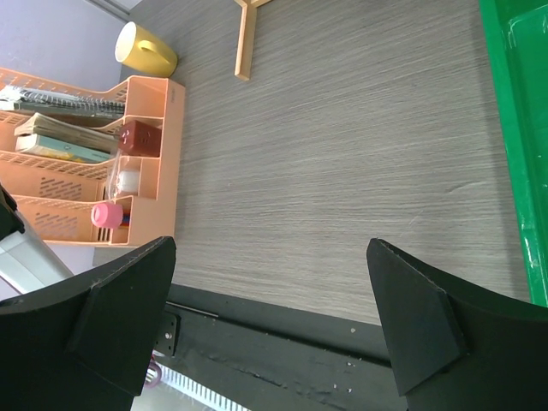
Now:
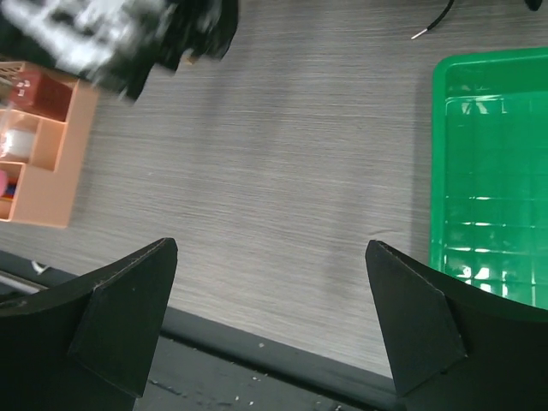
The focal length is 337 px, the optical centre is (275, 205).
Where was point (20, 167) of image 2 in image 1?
[131, 199]
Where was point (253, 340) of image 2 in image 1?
[342, 324]
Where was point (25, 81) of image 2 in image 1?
[126, 131]
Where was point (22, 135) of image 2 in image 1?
[130, 174]
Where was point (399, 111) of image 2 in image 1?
[455, 54]
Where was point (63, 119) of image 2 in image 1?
[158, 155]
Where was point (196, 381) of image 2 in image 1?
[294, 371]
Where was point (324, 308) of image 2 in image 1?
hidden
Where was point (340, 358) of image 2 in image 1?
hidden
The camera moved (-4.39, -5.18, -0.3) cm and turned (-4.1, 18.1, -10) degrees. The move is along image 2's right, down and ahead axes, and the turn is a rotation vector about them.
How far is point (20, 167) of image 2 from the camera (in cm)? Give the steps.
Same point in image 1: (131, 199)
Lens distortion: small
Without the rotation = (131, 199) rotated by (4.1, -18.1, 10) degrees = (-15, 129)
Parallax in y = 129 - 167 = -38 px
Pixels from centre = 129 - 205 = -76 px
Depth = (focal length * move down - pixels from centre * move ahead) / parallax = (337 * (-5.18) - (-76) * (-0.3)) / (-38) = (-1745.66 - 22.8) / (-38) = -1768.46 / (-38) = 46.5 cm
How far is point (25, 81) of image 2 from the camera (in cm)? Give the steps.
Same point in image 1: (126, 131)
Lens distortion: small
Without the rotation = (126, 131) rotated by (4.1, -18.1, 10) degrees = (-10, 43)
Parallax in y = 43 - 81 = -38 px
Pixels from centre = 43 - 205 = -162 px
Depth = (focal length * move down - pixels from centre * move ahead) / parallax = (337 * (-5.18) - (-162) * (-0.3)) / (-38) = (-1745.66 - 48.6) / (-38) = -1794.26 / (-38) = 47.2 cm
